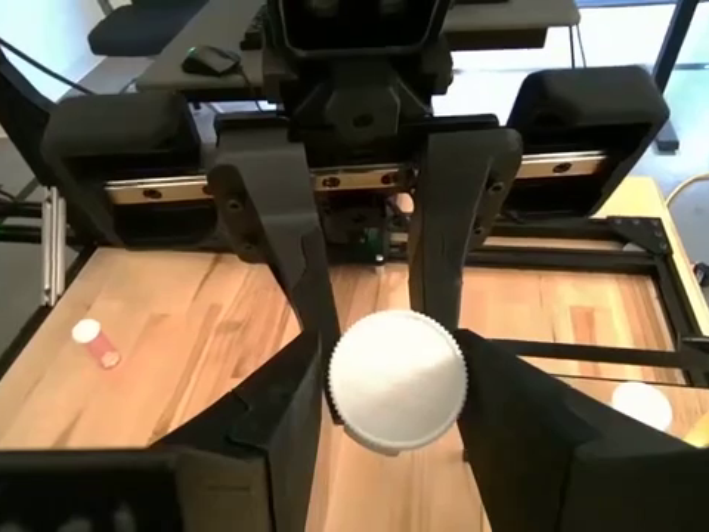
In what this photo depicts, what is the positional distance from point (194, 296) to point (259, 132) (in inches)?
19.15

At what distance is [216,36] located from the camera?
3.200 feet

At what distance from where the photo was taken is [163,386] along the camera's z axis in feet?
1.662

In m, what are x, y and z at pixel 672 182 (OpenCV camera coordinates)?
(1.258, -0.331, 1.891)

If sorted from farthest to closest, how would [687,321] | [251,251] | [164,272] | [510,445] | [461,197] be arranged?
[164,272]
[687,321]
[251,251]
[461,197]
[510,445]

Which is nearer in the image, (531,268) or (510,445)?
(510,445)

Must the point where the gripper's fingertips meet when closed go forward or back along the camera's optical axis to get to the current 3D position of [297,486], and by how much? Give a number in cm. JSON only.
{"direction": "back", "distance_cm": 3.5}

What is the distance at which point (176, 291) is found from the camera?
0.600 m

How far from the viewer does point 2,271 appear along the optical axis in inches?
74.80

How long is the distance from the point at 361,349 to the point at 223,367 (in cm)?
45.7

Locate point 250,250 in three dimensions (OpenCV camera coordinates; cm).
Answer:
(-3.7, -0.5, 16.7)

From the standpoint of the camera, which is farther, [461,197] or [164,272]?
[164,272]

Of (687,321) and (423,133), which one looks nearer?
(423,133)

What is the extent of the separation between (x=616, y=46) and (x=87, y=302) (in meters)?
3.011

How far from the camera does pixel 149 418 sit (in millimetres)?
482

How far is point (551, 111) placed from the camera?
0.146 metres

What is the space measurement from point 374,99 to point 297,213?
0.140 feet

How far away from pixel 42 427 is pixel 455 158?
53.2 cm

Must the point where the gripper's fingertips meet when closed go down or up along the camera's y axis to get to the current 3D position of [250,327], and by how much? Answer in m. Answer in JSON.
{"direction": "down", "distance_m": 0.052}

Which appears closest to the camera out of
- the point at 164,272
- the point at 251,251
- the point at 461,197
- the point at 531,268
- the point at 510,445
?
the point at 510,445

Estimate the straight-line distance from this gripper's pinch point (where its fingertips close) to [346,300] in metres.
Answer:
0.457

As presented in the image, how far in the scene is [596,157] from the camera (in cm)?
15.7

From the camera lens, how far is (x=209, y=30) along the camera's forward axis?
3.288 feet

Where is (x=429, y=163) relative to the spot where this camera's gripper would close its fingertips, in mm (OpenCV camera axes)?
(13, -49, 32)

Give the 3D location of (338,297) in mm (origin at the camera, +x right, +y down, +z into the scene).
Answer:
(-19, 38, 570)

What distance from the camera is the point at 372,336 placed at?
94 mm
